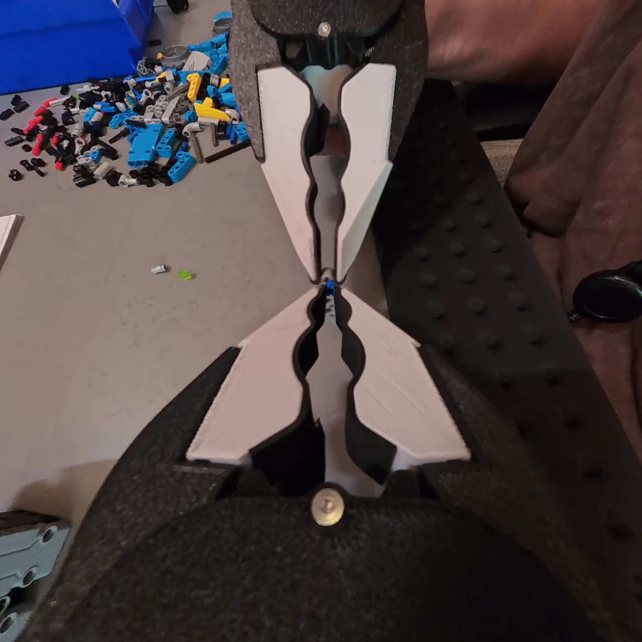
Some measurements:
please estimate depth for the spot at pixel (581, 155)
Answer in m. ~0.188 m
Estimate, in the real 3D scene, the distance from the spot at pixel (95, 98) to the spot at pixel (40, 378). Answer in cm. ~32.4 cm
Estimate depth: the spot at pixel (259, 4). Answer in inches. ~5.1 in
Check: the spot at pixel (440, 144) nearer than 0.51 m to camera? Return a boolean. true
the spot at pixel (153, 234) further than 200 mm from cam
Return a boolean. true
